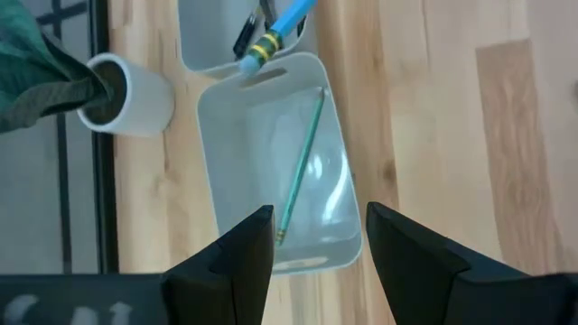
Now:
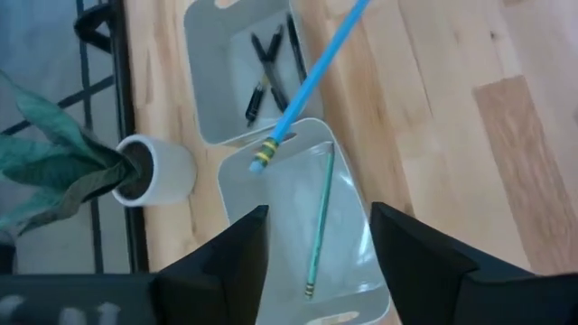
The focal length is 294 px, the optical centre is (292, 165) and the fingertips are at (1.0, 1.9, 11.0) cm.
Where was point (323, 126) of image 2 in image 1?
[318, 65]
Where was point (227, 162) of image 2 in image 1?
[208, 93]
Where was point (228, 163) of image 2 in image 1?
[208, 95]
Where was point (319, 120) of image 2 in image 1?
[314, 56]
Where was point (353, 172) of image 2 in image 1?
[341, 122]
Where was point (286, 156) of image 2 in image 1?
[272, 99]
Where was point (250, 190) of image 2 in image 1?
[230, 127]
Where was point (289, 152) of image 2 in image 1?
[275, 93]
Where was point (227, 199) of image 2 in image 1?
[205, 134]
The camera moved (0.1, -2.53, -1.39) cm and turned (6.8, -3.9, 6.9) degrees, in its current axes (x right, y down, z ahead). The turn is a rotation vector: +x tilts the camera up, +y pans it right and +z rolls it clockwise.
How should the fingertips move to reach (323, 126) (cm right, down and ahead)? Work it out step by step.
Same point in image 1: (318, 65)
Lens distortion: small
With the camera's turn undone = (318, 65) rotated by (-6.8, 3.9, -6.9) degrees = (327, 98)
Shift in y = 98 - 126 = -28 px
Pixels from centre = 98 - 165 = -67 px
Depth = (focal length * move down - pixels from centre * move ahead) / shift = (294 * (-2.53) - (-67) * (-1.39)) / (-28) = (-743.82 - 93.13) / (-28) = -836.95 / (-28) = 29.9 cm
Right of the camera = (x - centre x) * depth / focal length = (323 - 292) * 29.9 / 294 = 3.2 cm
Down from the camera = (y - centre y) * depth / focal length = (126 - 165) * 29.9 / 294 = -4.0 cm
From the fingertips = (right, down, depth) - fingertips = (3.2, -4.0, 29.9) - (1.0, 1.9, 11.0) = (2.2, -5.9, 18.9) cm
If I closed now, would that point be between the fingertips? no
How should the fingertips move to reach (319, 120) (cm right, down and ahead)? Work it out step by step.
Same point in image 1: (314, 56)
Lens distortion: small
With the camera's turn undone = (314, 56) rotated by (-6.8, 3.9, -6.9) degrees = (322, 91)
Shift in y = 91 - 120 = -29 px
Pixels from centre = 91 - 165 = -74 px
Depth = (focal length * move down - pixels from centre * move ahead) / shift = (294 * (-2.53) - (-74) * (-1.39)) / (-29) = (-743.82 - 102.86) / (-29) = -846.68 / (-29) = 29.2 cm
Right of the camera = (x - centre x) * depth / focal length = (319 - 292) * 29.2 / 294 = 2.7 cm
Down from the camera = (y - centre y) * depth / focal length = (120 - 165) * 29.2 / 294 = -4.5 cm
From the fingertips = (right, down, depth) - fingertips = (2.7, -4.5, 29.2) - (1.0, 1.9, 11.0) = (1.7, -6.4, 18.2) cm
If I closed now, would that point be between the fingertips? no
